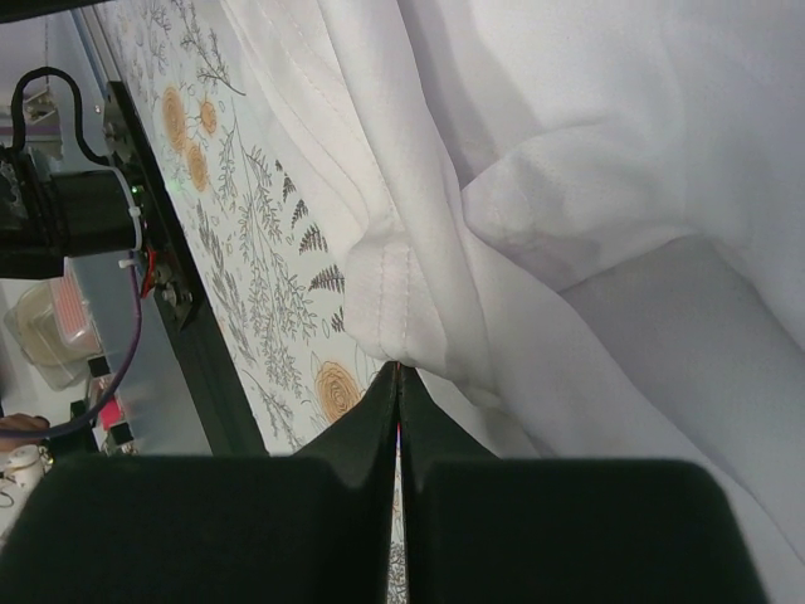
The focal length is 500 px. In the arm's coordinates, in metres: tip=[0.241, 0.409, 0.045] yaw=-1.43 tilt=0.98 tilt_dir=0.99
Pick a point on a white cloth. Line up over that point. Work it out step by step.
White cloth: pixel (484, 154)
Going straight down, the gripper lands at: (458, 349)
Gap right in the picture ~ 0.014 m
Gap up in the picture ~ 0.063 m
Picture right, in the arm's axes = (cos(yaw), sin(yaw)) = (cos(-1.43), sin(-1.43)) = (0.140, -0.990)
Picture up, in the arm's axes = (-sin(yaw), cos(yaw)) = (0.990, 0.140)
Move = gap right * picture right + gap up * picture up = 0.014 * (0.140, -0.990) + 0.063 * (0.990, 0.140) = (0.064, -0.005) m
Goal = tip + move = (0.241, 0.409) + (0.064, -0.005) = (0.305, 0.404) m
Distance to move = sqrt(0.064**2 + (-0.005)**2) = 0.064 m
Lined up before the move (within 0.02 m)? 0.064 >= 0.02, so no
